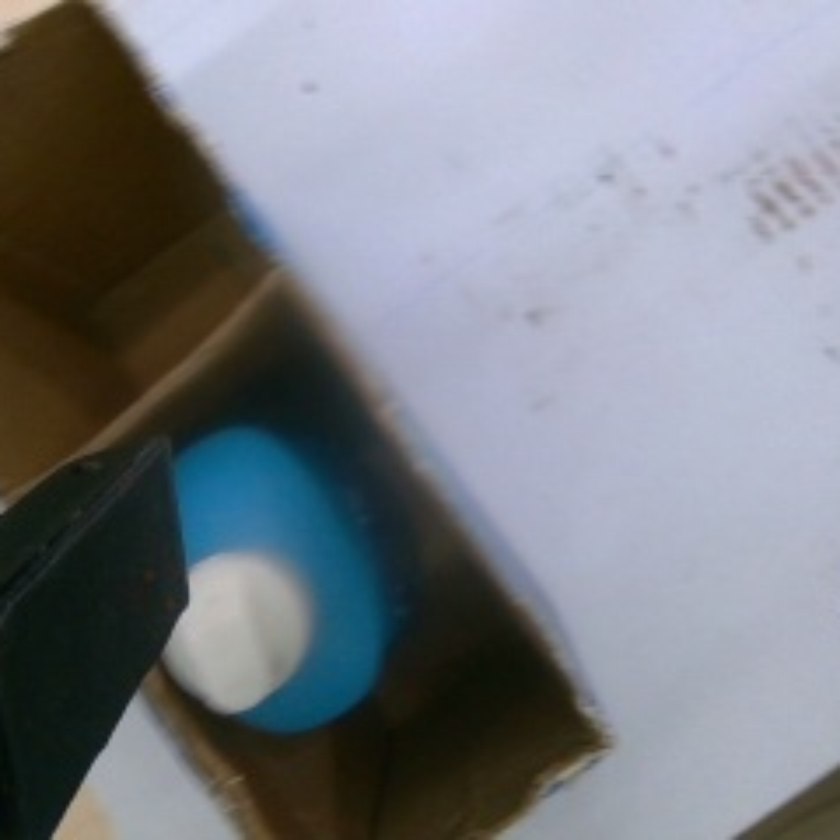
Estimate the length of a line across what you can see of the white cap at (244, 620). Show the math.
Real size ~ 3.4 cm
Endpoints: (220, 708), (264, 553)
Size in the image = sqrt((264 - 220)**2 + (708 - 553)**2) = 161 px
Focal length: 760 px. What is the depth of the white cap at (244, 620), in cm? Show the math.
Distance from the camera = focal length * real size / size in the image = 760 * 3.4 / 161 = 16.0 cm
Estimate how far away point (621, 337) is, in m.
0.36
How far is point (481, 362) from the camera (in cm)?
36.2
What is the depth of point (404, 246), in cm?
36.4
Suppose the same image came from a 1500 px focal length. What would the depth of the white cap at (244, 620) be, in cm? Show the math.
Distance from the camera = focal length * real size / size in the image = 1500 * 3.4 / 161 = 31.7 cm
